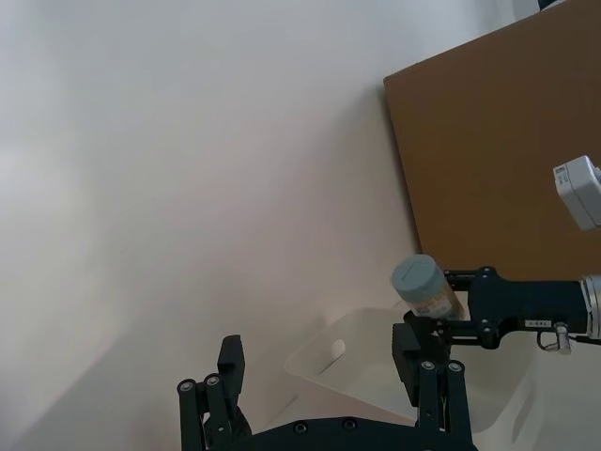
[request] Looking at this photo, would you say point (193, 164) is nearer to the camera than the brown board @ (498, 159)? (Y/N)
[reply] Y.
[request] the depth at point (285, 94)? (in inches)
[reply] Maybe 25.7 in.
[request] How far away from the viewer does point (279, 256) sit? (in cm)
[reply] Approximately 63.2 cm.
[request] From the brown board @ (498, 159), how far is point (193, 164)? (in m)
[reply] Approximately 0.575 m.
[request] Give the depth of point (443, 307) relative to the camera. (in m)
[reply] Looks like 0.383 m.
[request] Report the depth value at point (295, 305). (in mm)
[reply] Roughly 647 mm from the viewpoint.
